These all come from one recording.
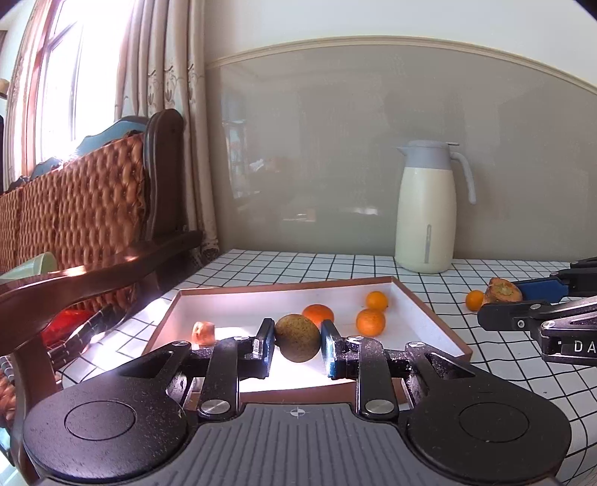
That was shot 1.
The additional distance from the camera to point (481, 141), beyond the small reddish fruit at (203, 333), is 24.1cm.
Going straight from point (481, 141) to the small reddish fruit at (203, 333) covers 72.9cm.
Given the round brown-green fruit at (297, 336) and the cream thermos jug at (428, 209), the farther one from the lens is the cream thermos jug.
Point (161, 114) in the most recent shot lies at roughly 60.2cm from the camera.
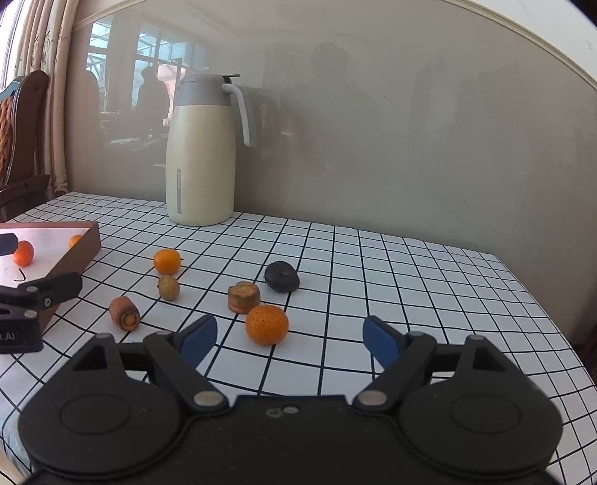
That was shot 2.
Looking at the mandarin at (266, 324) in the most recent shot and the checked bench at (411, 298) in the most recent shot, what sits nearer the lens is the mandarin.
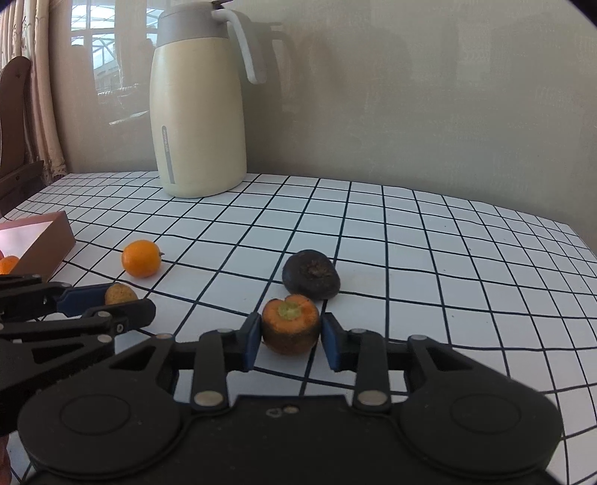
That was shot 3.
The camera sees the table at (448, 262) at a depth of 24.4cm.
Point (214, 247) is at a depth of 26.7cm.
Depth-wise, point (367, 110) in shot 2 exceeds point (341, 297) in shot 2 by 14.0cm.
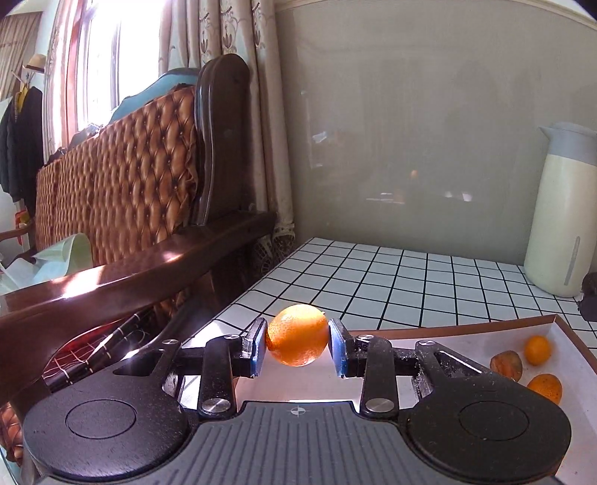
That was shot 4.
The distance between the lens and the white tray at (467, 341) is 22.4cm.
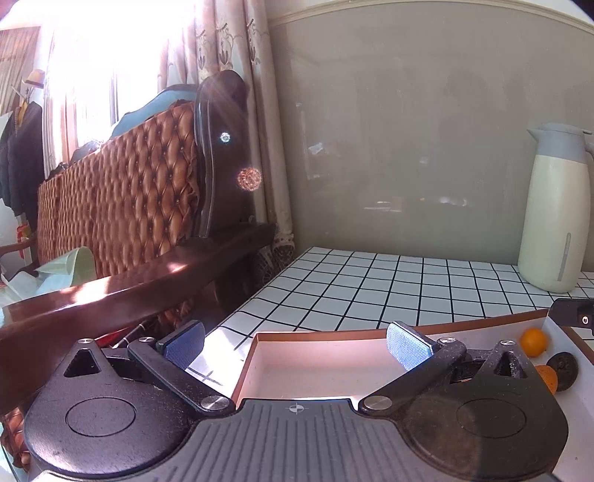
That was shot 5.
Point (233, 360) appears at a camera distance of 28.5cm.
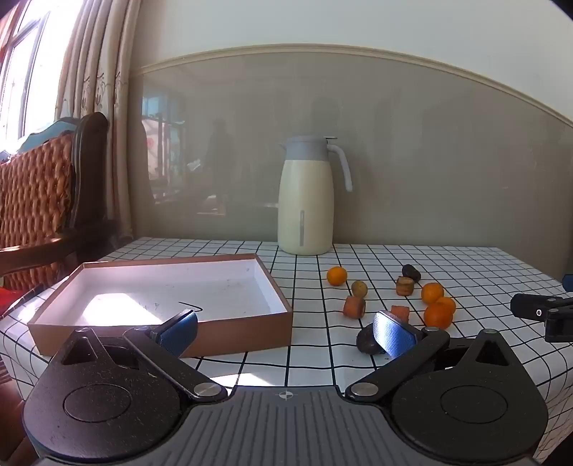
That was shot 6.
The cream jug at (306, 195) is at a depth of 58.5cm.
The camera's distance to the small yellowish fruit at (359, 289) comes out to 41.3cm.
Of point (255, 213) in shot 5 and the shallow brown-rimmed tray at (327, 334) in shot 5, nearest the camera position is the shallow brown-rimmed tray at (327, 334) in shot 5.
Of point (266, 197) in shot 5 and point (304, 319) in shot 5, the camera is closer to point (304, 319) in shot 5.
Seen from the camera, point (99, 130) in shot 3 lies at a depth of 49.6cm.
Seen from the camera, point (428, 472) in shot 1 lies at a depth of 3.5cm.
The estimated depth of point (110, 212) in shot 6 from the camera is 71.3cm.
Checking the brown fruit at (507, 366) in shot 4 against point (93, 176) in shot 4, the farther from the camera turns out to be point (93, 176) in shot 4.
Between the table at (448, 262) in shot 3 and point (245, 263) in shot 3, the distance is 19.5cm.
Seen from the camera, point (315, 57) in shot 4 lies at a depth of 47.6cm.
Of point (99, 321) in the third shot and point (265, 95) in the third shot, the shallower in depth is point (99, 321) in the third shot.
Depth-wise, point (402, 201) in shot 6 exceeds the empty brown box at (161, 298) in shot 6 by 31.7cm.
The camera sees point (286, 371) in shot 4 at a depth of 24.5cm.
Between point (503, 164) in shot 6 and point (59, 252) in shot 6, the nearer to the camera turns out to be point (59, 252) in shot 6.
